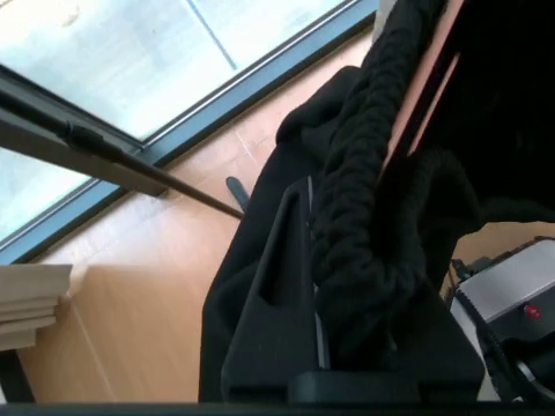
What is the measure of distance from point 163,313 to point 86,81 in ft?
2.490

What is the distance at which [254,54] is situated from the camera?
130.7cm

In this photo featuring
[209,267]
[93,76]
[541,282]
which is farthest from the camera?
[209,267]

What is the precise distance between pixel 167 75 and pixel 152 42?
140mm

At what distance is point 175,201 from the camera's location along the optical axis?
136.9 centimetres

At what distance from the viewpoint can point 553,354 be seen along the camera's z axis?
830 millimetres

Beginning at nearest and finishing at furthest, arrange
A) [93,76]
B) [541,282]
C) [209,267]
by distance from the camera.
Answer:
[541,282] < [93,76] < [209,267]

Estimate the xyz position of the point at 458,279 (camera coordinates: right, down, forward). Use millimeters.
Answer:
(461, 182, 940)

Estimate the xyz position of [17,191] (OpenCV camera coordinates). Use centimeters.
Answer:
(-79.8, -5.2, 120.4)

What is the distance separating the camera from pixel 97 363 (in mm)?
1328

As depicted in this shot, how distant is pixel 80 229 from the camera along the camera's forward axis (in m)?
1.433

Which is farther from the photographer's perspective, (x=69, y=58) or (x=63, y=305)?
(x=63, y=305)

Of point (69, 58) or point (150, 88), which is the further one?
point (150, 88)

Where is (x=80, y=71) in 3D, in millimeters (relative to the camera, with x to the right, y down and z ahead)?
(-512, -357, 1009)

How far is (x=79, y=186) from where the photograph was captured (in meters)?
1.338

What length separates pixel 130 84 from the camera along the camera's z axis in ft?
3.738

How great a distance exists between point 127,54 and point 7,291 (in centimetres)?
77.9

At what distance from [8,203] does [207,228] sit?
2.007 ft

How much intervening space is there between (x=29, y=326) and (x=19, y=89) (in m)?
0.812

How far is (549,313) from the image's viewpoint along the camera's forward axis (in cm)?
81.8

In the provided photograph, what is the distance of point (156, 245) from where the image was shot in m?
1.356

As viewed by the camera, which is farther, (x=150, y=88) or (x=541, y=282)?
(x=150, y=88)

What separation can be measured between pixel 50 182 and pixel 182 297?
56.1 centimetres
